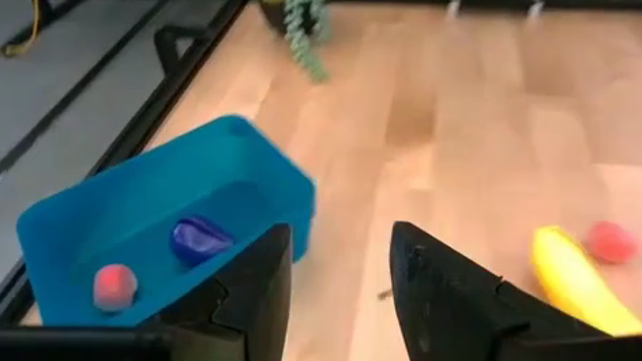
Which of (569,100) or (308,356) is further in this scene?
(569,100)

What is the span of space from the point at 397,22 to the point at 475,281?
580 mm

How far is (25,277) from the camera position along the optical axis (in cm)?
32.5

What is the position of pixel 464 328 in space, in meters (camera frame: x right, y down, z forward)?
(0.022, 0.022, 0.068)

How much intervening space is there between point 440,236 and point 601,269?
0.369 feet

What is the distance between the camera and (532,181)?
0.387 m

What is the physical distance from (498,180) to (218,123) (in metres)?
0.246

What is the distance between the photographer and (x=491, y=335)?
61 mm

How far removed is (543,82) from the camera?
48.6 cm

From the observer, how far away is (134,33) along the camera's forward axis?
93.68 inches

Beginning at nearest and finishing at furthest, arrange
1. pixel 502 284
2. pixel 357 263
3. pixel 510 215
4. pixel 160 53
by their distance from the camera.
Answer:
pixel 502 284, pixel 357 263, pixel 510 215, pixel 160 53

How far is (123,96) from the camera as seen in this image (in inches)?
78.10

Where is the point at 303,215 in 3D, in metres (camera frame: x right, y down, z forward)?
(-0.013, 0.024, 0.307)

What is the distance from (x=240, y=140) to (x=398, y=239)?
11.79 inches

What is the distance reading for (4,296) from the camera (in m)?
0.315

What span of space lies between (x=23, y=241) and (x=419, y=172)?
313mm

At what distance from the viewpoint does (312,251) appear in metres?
0.347

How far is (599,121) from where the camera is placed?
0.437 meters

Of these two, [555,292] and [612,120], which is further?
[612,120]

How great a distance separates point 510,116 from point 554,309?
0.423 metres

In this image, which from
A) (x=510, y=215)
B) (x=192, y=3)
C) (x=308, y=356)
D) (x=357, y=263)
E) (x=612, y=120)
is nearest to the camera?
(x=308, y=356)

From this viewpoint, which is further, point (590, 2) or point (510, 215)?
point (590, 2)

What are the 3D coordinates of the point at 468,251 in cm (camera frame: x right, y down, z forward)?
(11.1, 5.3, 34.1)
